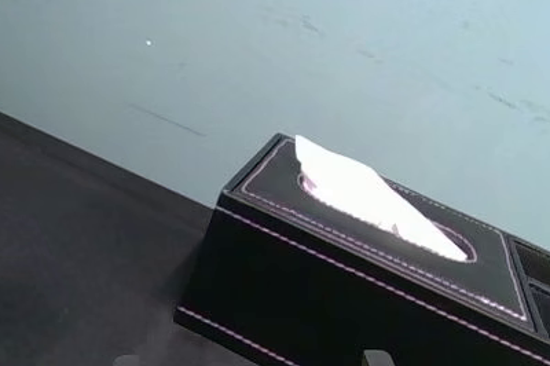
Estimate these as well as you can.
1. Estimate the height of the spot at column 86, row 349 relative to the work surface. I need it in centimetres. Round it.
Approximately 0 cm
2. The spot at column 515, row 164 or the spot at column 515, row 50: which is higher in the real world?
The spot at column 515, row 50
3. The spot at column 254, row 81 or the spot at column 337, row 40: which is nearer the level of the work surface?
The spot at column 254, row 81
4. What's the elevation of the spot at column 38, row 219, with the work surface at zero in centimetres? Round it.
Approximately 0 cm
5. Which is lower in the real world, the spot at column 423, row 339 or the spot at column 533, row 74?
The spot at column 423, row 339
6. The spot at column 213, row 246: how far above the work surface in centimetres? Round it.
Approximately 6 cm
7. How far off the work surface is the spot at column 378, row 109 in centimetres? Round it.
Approximately 8 cm
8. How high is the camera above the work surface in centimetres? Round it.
Approximately 22 cm
